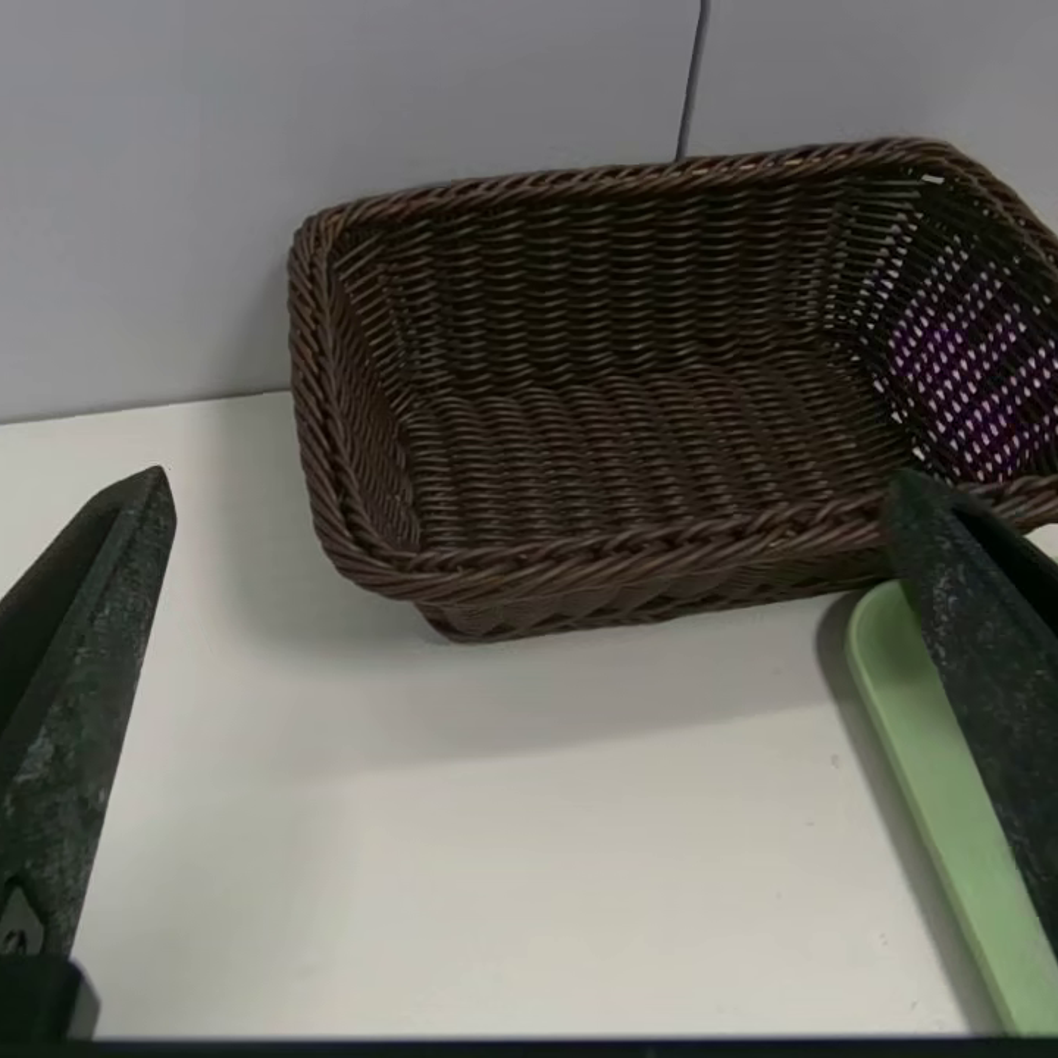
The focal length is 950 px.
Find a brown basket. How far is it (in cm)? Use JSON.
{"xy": [637, 357], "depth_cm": 45.7}
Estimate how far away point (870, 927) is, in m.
0.31
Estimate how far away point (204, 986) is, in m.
0.31
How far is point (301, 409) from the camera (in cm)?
32.8
